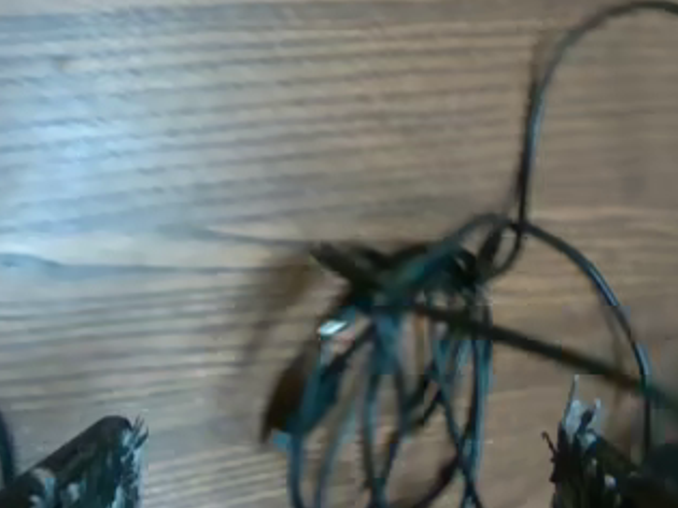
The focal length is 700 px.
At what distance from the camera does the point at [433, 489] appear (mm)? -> The camera is 324 millimeters from the point at [433, 489].
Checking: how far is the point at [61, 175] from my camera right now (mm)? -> Close to 238 millimeters.
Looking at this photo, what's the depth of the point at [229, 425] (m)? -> I'd say 0.272 meters.
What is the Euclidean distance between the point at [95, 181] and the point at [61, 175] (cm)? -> About 1.1 centimeters apart.
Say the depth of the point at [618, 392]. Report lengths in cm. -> Maybe 38.9 centimeters.
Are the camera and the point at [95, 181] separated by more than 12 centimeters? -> Yes.
